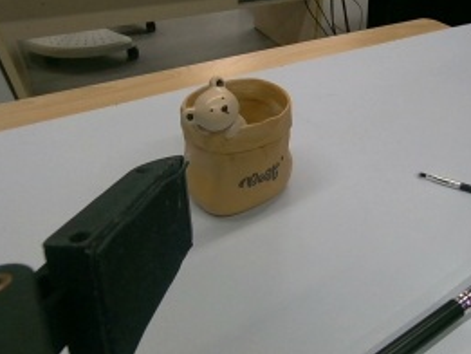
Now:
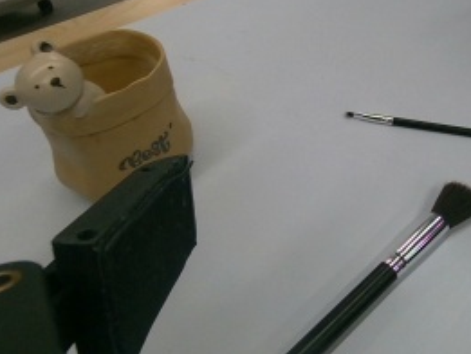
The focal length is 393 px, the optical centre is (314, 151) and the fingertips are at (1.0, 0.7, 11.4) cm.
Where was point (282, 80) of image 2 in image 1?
[364, 138]
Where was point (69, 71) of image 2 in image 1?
[233, 102]
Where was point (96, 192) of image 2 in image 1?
[215, 203]
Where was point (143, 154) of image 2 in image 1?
[259, 177]
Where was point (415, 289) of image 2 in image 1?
out of view
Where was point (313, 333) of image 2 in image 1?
[392, 345]
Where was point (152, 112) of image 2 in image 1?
[274, 145]
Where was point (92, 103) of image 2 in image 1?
[239, 130]
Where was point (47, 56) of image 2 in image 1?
[219, 90]
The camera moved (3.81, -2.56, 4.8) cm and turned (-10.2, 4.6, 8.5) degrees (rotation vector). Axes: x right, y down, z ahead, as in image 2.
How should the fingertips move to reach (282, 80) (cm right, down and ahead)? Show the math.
In image 1: (364, 138)
Lens distortion: small
Corrected for the turn = (364, 138) rotated by (10.2, -4.6, -8.5) degrees = (325, 62)
Shift in x = 325 - 282 = 43 px
Pixels from centre = 325 - 314 = 11 px
Depth = (focal length * move right - pixels from centre * move ahead) / shift = (393 * 3.81 - 11 * 4.8) / 43 = (1497.33 - 52.8) / 43 = 1444.53 / 43 = 33.6 cm
Right of the camera = (x - centre x) * depth / focal length = (282 - 314) * 33.6 / 393 = -2.7 cm
Down from the camera = (y - centre y) * depth / focal length = (80 - 151) * 33.6 / 393 = -6.1 cm
From the fingertips = (right, down, depth) - fingertips = (-2.7, -6.1, 33.6) - (1.0, 0.7, 11.4) = (-3.7, -6.8, 22.2) cm
Is that point where the fingertips would close? no
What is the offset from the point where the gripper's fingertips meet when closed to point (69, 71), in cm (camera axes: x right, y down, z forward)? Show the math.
In image 1: (233, 102)
Lens distortion: small
Corrected for the turn = (233, 102) rotated by (10.2, -4.6, -8.5) degrees = (184, 43)
Shift in x = 184 - 69 = 115 px
Pixels from centre = 184 - 314 = -130 px
Depth = (focal length * move right - pixels from centre * move ahead) / shift = (393 * 3.81 - (-130) * 4.8) / 115 = (1497.33 - (-624)) / 115 = 2121.33 / 115 = 18.4 cm
Right of the camera = (x - centre x) * depth / focal length = (69 - 314) * 18.4 / 393 = -11.5 cm
Down from the camera = (y - centre y) * depth / focal length = (71 - 151) * 18.4 / 393 = -3.7 cm
From the fingertips = (right, down, depth) - fingertips = (-11.5, -3.7, 18.4) - (1.0, 0.7, 11.4) = (-12.5, -4.4, 7.0) cm
Is that point where the fingertips would close? no
